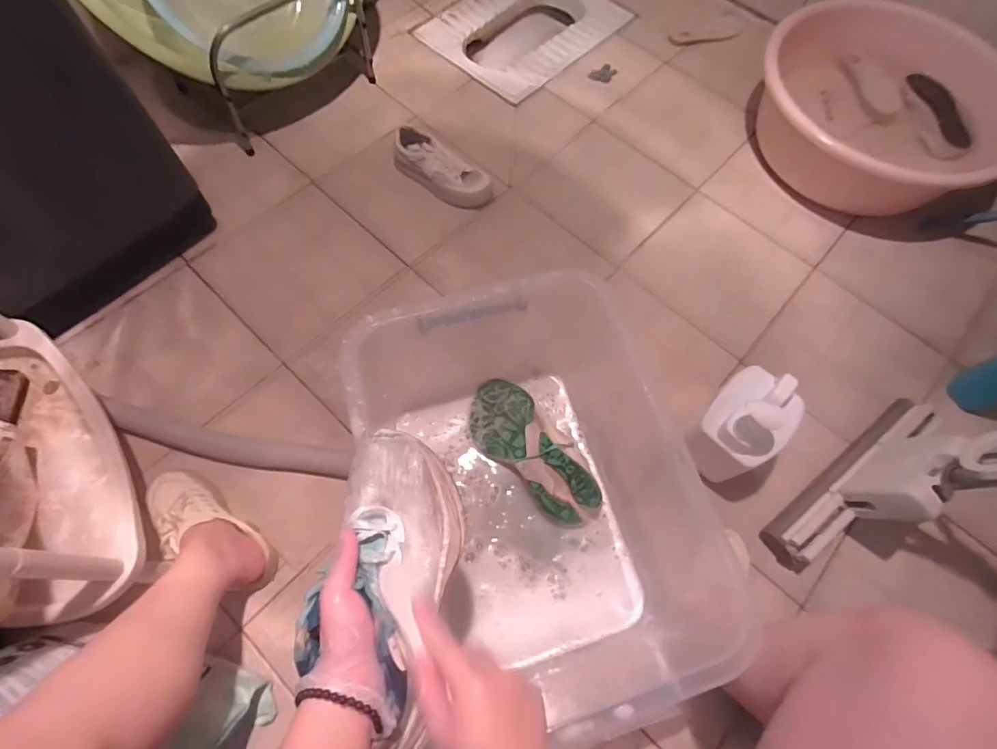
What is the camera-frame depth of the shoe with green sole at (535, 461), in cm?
74.4
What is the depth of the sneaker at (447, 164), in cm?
104.6
